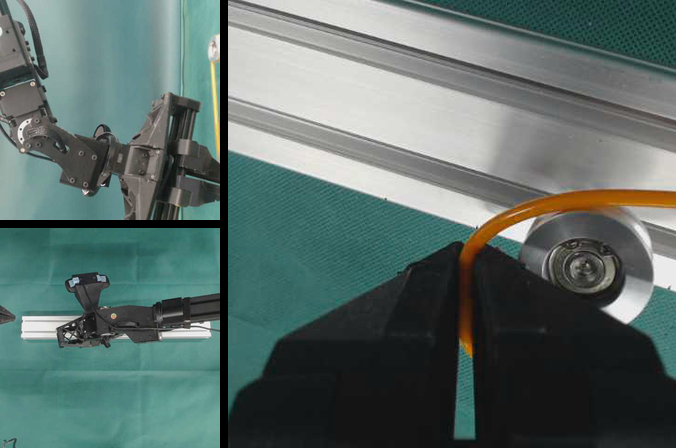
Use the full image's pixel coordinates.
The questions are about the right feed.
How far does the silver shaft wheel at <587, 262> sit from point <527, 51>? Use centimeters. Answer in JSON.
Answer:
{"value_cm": 6.5}
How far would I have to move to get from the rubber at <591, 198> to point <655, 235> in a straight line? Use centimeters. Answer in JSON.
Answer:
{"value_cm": 4.9}
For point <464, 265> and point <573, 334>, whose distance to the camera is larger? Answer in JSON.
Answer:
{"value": "point <464, 265>"}
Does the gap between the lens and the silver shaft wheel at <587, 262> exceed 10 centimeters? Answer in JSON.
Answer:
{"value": true}
